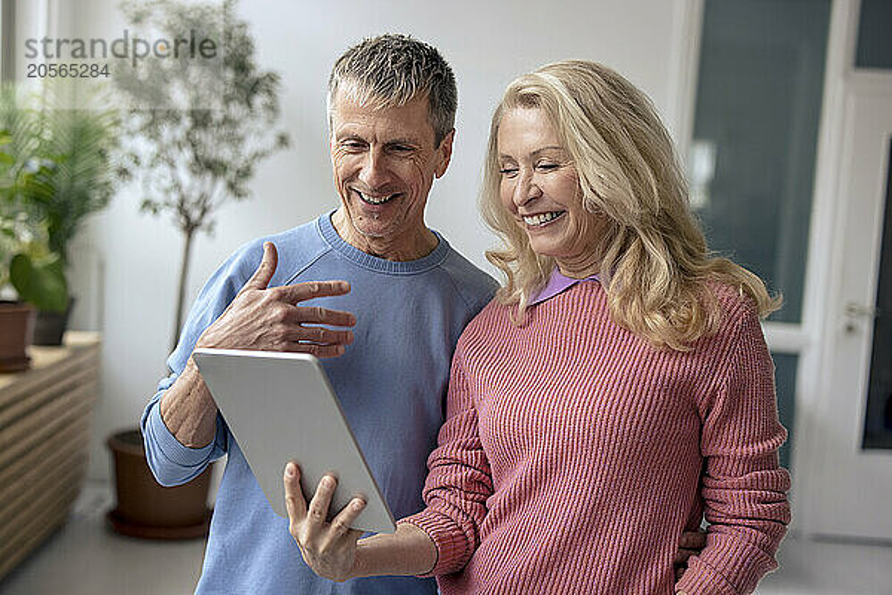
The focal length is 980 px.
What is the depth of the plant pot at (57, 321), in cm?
378.5
